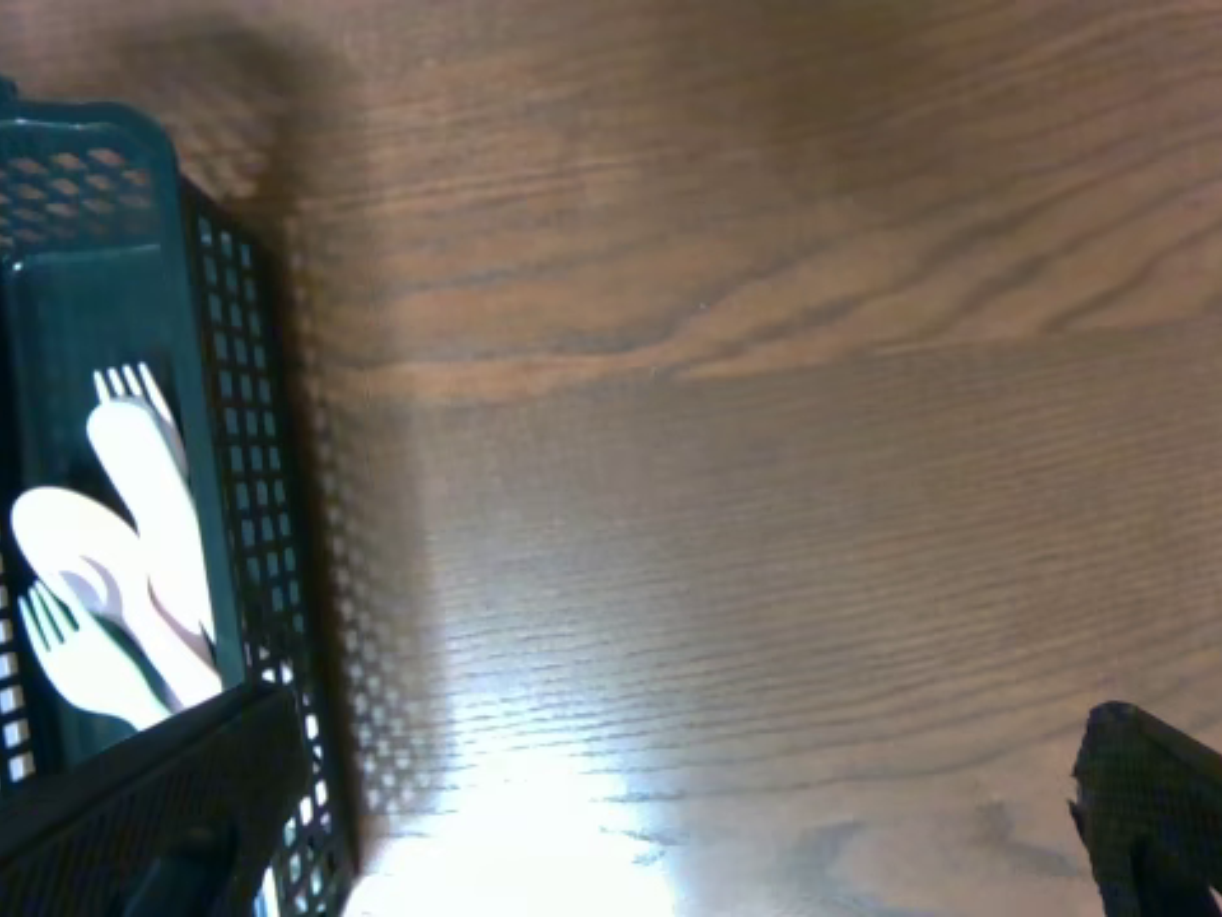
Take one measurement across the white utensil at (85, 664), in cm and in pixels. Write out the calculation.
Physical size ≈ 2.5 cm
Opposite edges: (60, 688), (112, 640)
Size in pixels = sqrt((112 - 60)^2 + (688 - 640)^2) = 71 px
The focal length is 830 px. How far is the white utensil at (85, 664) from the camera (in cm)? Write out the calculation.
Depth = focal length * physical size / size in pixels = 830 * 2.5 / 71 = 29.2 cm
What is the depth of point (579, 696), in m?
0.321
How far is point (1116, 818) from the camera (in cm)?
8.6
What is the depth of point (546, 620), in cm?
32.0
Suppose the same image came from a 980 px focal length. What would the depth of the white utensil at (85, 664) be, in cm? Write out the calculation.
Depth = focal length * physical size / size in pixels = 980 * 2.5 / 71 = 34.5 cm
